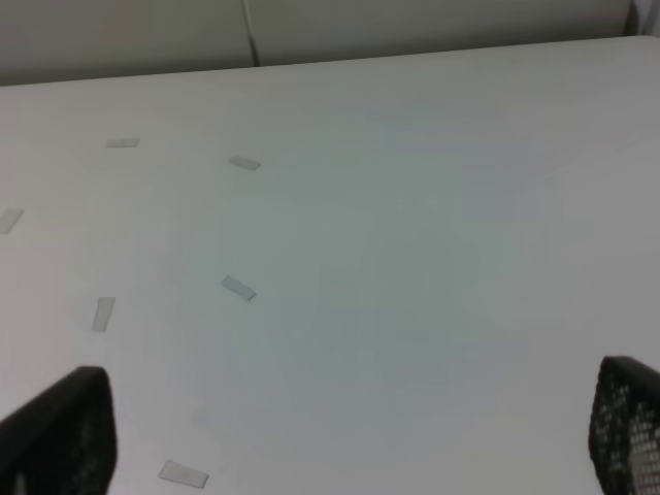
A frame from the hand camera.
Operator: Give me the depth of the spot at pixel <164, 185>. [inches]
Robot: approx. 20.7 inches
Operator: The spot at pixel <143, 423> — depth? [inches]
Robot: approx. 14.8 inches
Operator: From where this photo was taken, how far away is the spot at pixel <217, 108>? [inches]
Robot: approx. 23.3 inches
Operator: How far is it from the spot at pixel <612, 438> over to the spot at pixel <411, 348>? [inches]
Robot: approx. 11.1 inches
